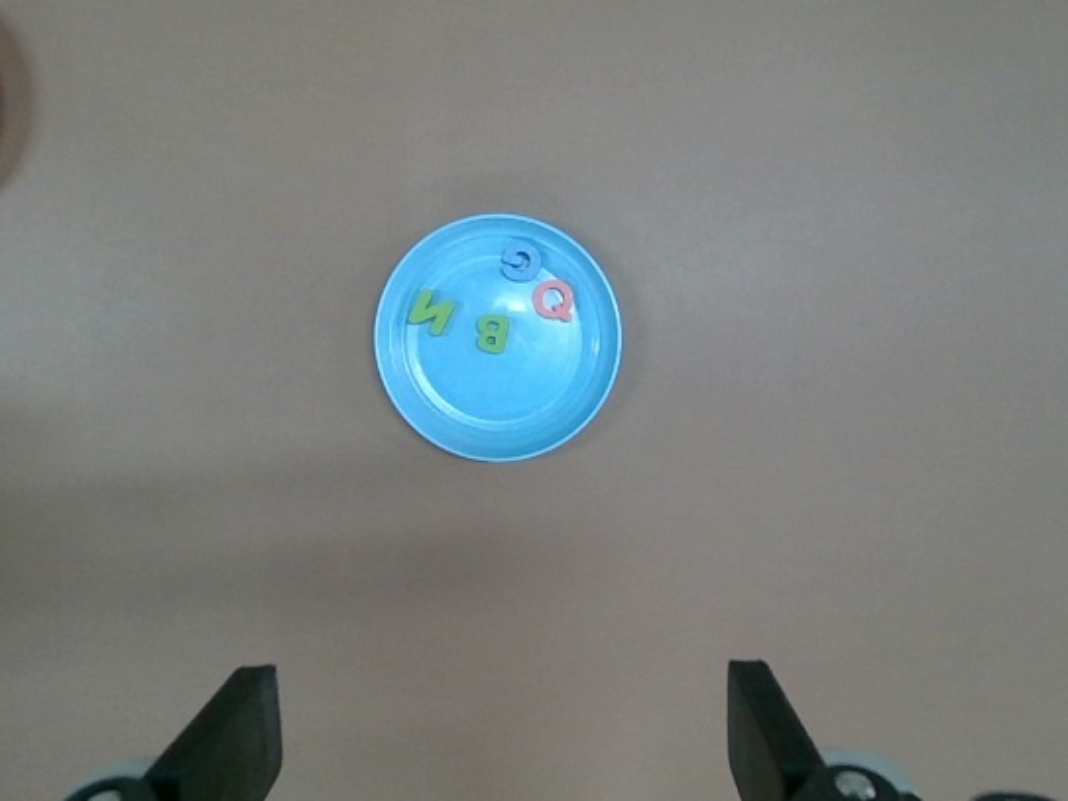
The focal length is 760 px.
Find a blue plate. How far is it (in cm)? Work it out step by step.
Location: (498, 331)
Edge pixels: (374, 337), (620, 337)
Size in pixels = 620 - 374 = 246 px
Physical size ≈ 19.8 cm
Depth = focal length · physical size / size in pixels = 760 · 19.8 / 246 = 61.2 cm
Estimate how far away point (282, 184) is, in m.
0.626
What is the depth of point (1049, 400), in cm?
63.8
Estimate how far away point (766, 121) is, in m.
0.623
